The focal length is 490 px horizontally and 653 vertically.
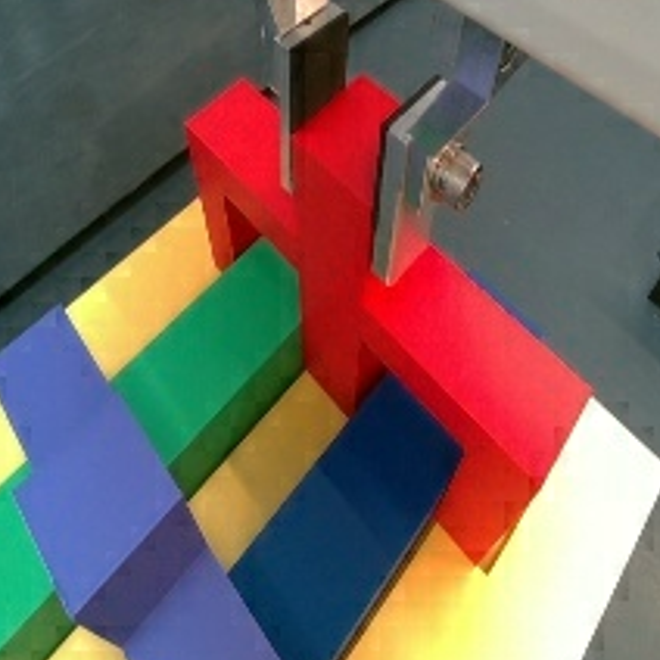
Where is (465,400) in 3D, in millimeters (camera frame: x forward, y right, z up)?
(140, 39, -15)

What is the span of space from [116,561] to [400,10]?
0.426m

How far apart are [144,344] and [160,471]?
0.115 m

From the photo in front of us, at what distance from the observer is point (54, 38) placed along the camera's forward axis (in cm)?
29.0

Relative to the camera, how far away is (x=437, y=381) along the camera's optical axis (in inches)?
5.60

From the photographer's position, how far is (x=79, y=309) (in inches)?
9.04

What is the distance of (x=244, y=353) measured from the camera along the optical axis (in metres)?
0.191

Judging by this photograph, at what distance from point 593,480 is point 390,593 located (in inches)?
3.56

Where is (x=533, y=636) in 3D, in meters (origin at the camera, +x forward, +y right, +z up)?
(0.177, 0.073, -0.082)

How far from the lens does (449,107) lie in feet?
0.343

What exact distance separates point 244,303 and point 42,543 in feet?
0.344

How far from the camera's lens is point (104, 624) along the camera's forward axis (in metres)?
0.117

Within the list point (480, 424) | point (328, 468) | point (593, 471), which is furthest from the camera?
point (593, 471)

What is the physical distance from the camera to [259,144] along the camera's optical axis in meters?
0.182

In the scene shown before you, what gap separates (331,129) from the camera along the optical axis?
137 millimetres

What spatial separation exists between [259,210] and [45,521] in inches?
3.97

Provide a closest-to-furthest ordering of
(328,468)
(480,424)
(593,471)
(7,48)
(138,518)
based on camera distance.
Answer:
(138,518)
(480,424)
(328,468)
(593,471)
(7,48)

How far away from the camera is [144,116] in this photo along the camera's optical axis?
0.323 metres

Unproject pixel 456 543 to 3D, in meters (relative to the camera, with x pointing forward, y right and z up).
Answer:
(0.190, 0.048, -0.061)

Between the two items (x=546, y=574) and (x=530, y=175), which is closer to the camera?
(x=546, y=574)

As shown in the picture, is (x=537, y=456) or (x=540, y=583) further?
(x=540, y=583)

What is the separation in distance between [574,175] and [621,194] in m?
0.032

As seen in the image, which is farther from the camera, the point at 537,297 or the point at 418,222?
the point at 537,297
